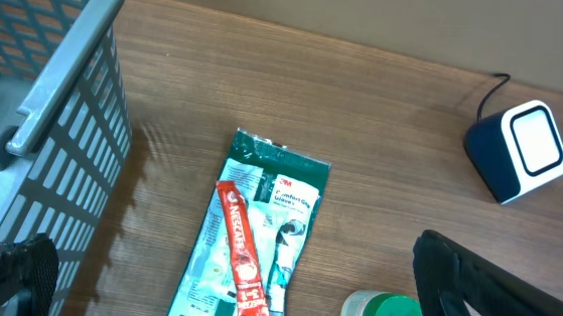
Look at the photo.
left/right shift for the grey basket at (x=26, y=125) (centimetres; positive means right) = -10.5
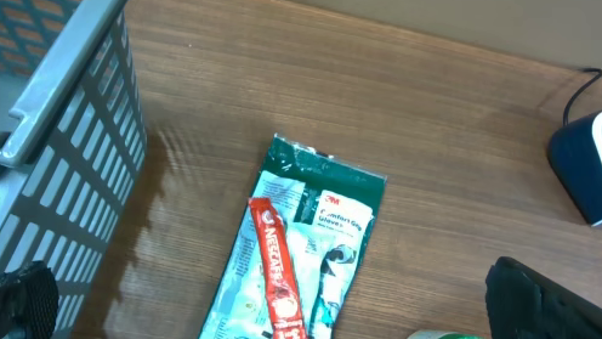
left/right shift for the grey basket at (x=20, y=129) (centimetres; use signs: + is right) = -10.5
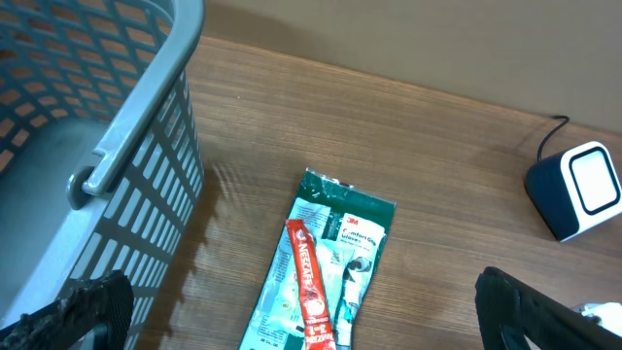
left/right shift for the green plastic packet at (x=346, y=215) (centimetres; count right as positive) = 4.6
